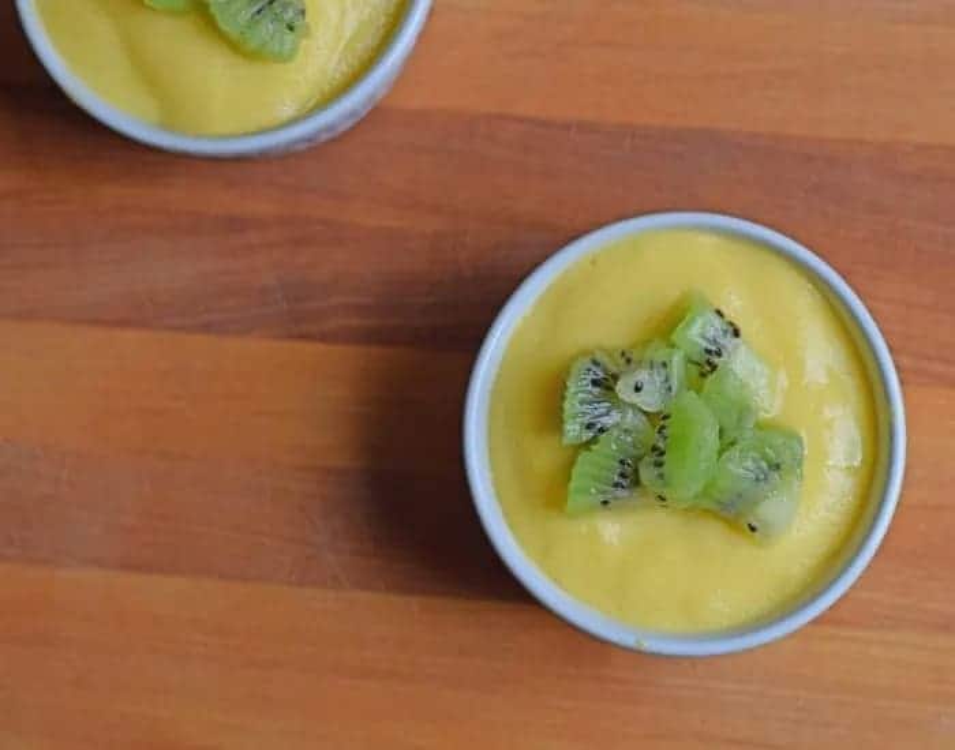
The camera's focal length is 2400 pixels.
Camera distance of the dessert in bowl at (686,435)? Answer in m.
around 0.479 m
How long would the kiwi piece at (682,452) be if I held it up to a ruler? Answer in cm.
around 2.2 cm
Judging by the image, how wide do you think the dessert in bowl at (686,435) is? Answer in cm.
around 9.0 cm
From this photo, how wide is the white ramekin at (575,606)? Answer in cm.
around 9.1 cm
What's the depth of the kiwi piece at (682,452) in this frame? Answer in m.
around 0.478 m
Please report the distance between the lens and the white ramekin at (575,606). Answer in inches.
around 19.4 in
